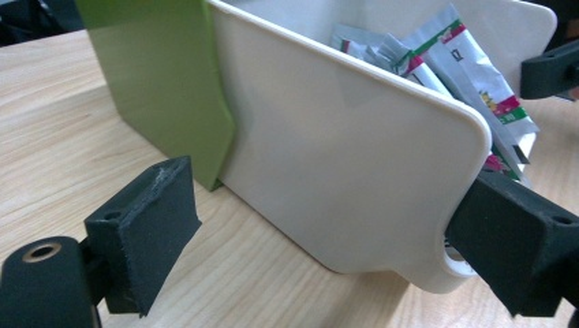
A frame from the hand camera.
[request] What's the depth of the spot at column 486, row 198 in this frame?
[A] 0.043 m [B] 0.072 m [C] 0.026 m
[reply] [B] 0.072 m
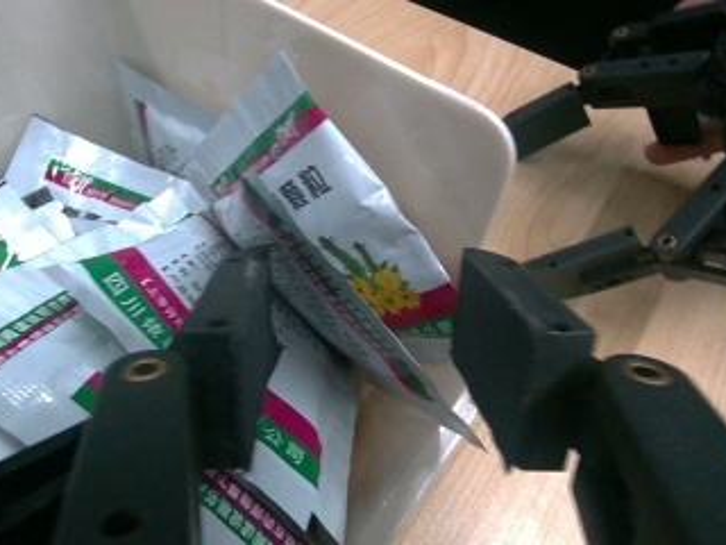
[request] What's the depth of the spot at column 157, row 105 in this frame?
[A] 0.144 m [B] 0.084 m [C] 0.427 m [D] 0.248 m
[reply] [A] 0.144 m
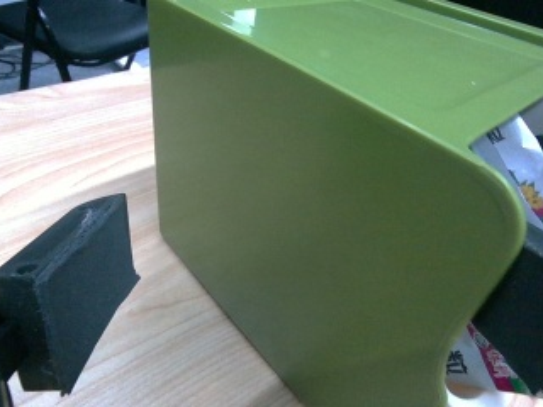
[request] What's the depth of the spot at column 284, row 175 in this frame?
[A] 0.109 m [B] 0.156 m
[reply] [A] 0.109 m
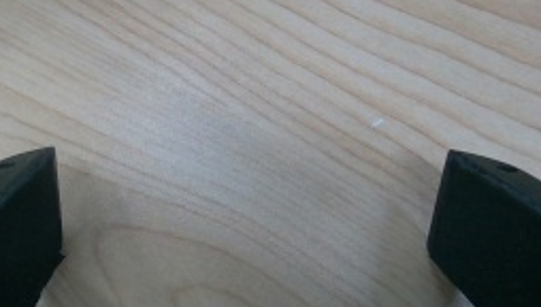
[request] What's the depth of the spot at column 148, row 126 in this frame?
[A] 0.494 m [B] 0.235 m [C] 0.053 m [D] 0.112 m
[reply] [D] 0.112 m
